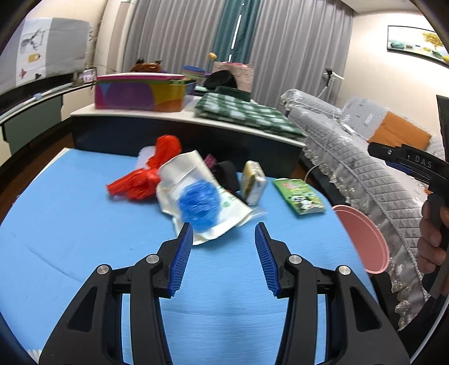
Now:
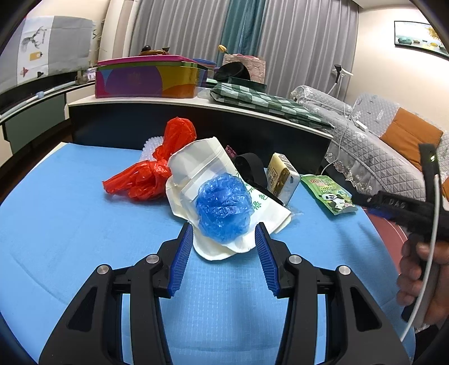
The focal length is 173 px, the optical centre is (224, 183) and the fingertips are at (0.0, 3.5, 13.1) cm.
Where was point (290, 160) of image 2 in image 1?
[263, 166]
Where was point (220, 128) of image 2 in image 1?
[203, 138]
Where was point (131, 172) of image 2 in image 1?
[129, 178]
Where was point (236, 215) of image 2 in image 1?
[207, 212]
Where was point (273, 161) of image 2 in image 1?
[246, 168]
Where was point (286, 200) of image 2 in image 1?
[255, 200]
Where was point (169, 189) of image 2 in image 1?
[159, 192]
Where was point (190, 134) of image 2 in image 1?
[176, 149]
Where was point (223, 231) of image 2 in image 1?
[197, 223]
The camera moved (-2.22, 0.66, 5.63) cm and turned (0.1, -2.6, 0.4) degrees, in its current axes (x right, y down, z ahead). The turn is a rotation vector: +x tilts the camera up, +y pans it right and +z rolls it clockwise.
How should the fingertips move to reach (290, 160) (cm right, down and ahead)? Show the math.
Match in image 1: (263, 166)
Lens distortion: too large to triangulate
Depth by eye ≈ 32.3 cm
Right of the camera ≈ 13.0 cm
Down from the camera ≈ -4.6 cm
Offset = (right, down, depth) − fingertips = (13.0, -4.6, 32.3) − (0.0, 3.5, 13.1) = (13.0, -8.1, 19.2) cm
Is that point where the fingertips would close? no
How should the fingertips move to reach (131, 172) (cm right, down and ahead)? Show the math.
Match in image 1: (129, 178)
Lens distortion: too large to triangulate
Depth by eye ≈ 18.7 cm
Right of the camera ≈ -11.2 cm
Down from the camera ≈ -1.3 cm
Offset = (right, down, depth) − fingertips = (-11.2, -1.3, 18.7) − (0.0, 3.5, 13.1) = (-11.2, -4.8, 5.6) cm
Is that point where the fingertips would close? no
